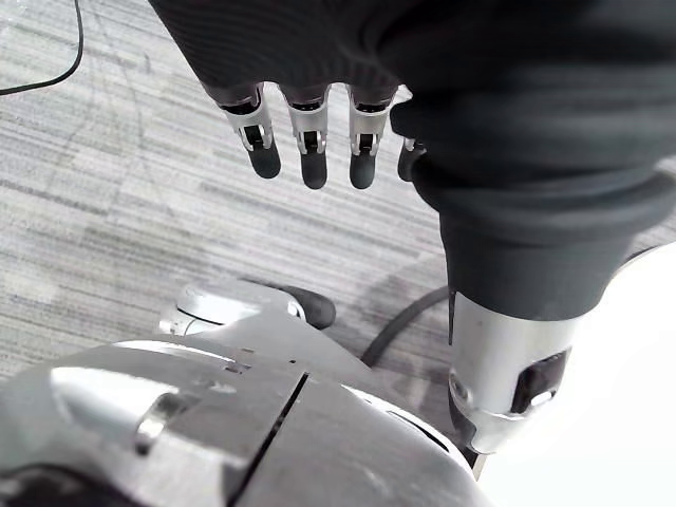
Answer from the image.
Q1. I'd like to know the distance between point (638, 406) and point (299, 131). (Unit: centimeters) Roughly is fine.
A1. Straight line: 32cm.

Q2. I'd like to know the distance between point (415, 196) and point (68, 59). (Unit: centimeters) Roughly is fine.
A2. Straight line: 69cm.

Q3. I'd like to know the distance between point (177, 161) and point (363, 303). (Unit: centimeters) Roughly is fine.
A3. Straight line: 43cm.

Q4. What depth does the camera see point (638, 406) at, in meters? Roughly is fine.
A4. Roughly 0.25m from the viewpoint.

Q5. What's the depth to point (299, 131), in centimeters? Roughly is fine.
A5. That's 16cm.

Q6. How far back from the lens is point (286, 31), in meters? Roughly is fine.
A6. The depth is 0.07m.

